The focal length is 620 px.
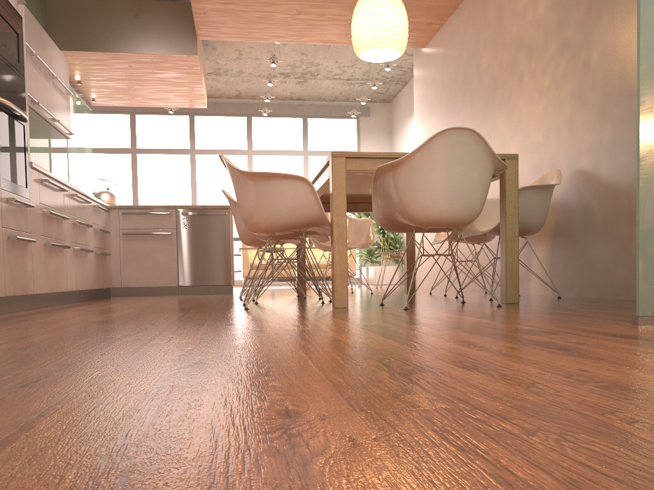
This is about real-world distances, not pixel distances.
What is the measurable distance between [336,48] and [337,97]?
241cm

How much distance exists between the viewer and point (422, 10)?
6376 mm

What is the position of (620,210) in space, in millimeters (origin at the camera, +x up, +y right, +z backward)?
(202, 1712, -3623)

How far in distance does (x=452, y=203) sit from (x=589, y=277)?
4.72 feet

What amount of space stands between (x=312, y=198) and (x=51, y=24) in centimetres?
498

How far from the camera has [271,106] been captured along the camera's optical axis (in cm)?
1154

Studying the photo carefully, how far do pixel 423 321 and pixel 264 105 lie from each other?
985 centimetres

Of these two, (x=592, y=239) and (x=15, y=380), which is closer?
(x=15, y=380)

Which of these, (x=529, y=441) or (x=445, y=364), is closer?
(x=529, y=441)

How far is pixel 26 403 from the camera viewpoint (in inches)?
33.6

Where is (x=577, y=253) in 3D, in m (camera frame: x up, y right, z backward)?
(-0.06, 1.65, -4.06)

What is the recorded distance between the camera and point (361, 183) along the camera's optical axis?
4.19 metres

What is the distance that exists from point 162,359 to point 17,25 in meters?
3.22

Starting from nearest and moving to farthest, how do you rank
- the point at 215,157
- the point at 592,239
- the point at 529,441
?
the point at 529,441, the point at 592,239, the point at 215,157

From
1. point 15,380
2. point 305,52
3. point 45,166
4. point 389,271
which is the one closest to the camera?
point 15,380

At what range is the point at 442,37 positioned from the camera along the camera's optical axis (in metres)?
6.79

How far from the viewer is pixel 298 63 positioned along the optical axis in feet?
31.8

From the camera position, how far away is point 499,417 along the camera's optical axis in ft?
2.34

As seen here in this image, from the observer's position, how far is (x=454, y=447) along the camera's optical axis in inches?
23.3

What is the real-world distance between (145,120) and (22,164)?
25.8 feet

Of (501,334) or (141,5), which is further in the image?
(141,5)

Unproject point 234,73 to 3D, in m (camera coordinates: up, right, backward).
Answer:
(2.70, -1.45, -10.07)

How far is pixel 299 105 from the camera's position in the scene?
1161cm
